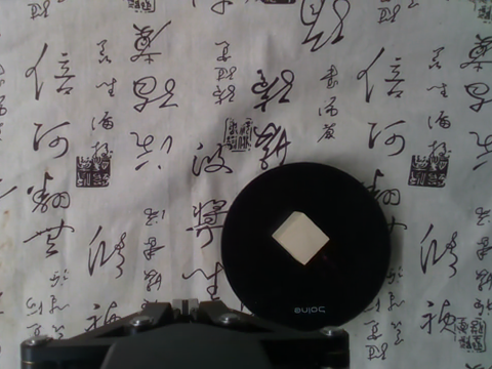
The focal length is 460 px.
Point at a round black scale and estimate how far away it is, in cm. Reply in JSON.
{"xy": [273, 282], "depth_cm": 40.6}
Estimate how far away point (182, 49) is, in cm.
42.0
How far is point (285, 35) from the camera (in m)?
0.415
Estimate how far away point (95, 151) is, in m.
0.423
